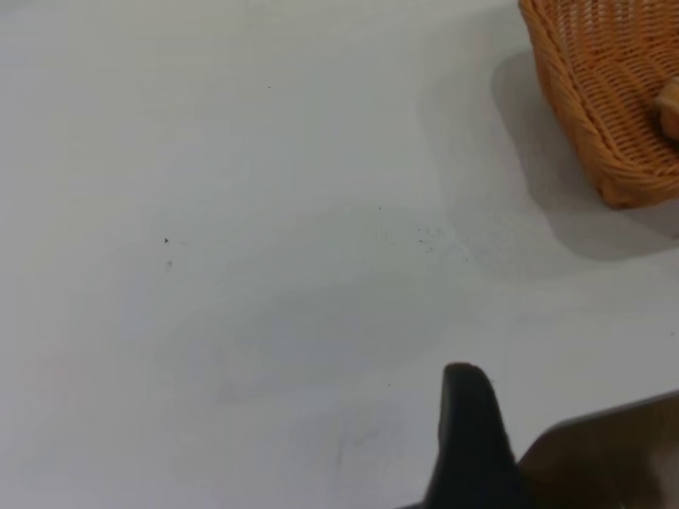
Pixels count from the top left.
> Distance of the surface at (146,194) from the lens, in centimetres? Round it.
51 cm
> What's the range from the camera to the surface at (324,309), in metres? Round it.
0.44 m
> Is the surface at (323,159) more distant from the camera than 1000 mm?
no
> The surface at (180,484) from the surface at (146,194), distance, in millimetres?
227 mm
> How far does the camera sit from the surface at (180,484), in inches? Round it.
15 in
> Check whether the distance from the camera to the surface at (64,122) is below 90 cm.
yes
